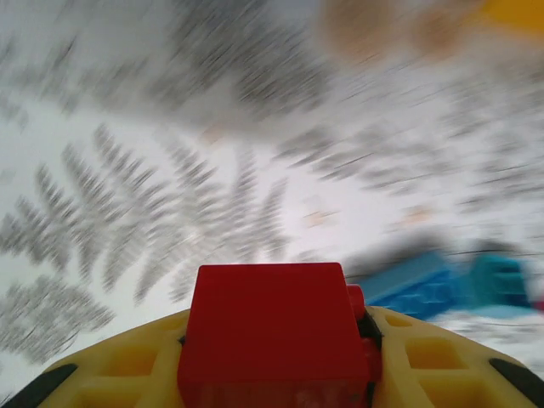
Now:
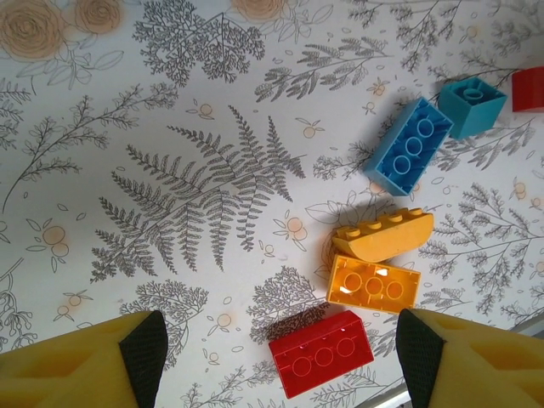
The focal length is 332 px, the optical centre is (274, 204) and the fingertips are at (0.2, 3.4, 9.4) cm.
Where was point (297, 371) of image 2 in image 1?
out of view
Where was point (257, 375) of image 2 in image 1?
out of view
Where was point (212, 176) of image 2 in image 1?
[176, 213]
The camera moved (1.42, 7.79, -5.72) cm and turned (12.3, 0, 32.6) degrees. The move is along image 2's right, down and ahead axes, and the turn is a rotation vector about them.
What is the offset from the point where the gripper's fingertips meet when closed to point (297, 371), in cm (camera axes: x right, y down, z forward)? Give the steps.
Match in image 1: out of view, so can't triangulate
Depth by eye ≈ 21.4 cm
Right of the camera = (x - centre x) × depth / focal length = (297 - 274) × 21.4 / 332 = 1.5 cm
Down from the camera = (y - centre y) × depth / focal length = (371 - 204) × 21.4 / 332 = 10.8 cm
From the fingertips = (right, down, depth) - fingertips = (1.5, 10.8, 21.4) - (0.2, 3.4, 9.4) = (1.3, 7.4, 12.0) cm
Between the fingers? no
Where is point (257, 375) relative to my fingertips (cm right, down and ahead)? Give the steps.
Match in image 1: out of view, so can't triangulate
Depth by eye ≈ 23.1 cm
Right of the camera ≈ -1.3 cm
Down from the camera ≈ 12.0 cm
From the fingertips = (right, down, depth) - fingertips = (-1.3, 12.0, 23.1) - (0.2, 3.4, 9.4) = (-1.5, 8.6, 13.7) cm
Between the fingers? no
